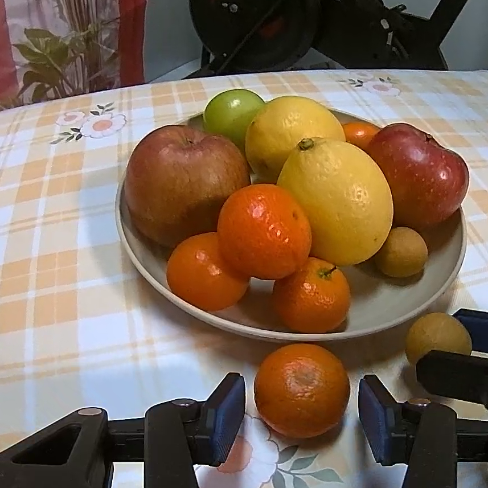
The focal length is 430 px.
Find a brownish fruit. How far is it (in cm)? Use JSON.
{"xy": [183, 173], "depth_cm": 18.3}
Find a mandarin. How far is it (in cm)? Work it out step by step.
Location: (265, 230)
Opposite edges: (264, 184), (264, 279)
Span in pixels = 279 - 184 = 95 px
Real span ≈ 3.8 cm
Distance = focal length × real span / span in pixels = 430 × 3.8 / 95 = 17.2 cm
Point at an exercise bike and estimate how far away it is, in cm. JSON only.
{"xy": [258, 6], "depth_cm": 107.5}
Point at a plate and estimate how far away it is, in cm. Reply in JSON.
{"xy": [382, 302], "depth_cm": 21.5}
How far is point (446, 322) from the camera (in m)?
0.170
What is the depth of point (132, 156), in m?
0.191
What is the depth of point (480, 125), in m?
0.373
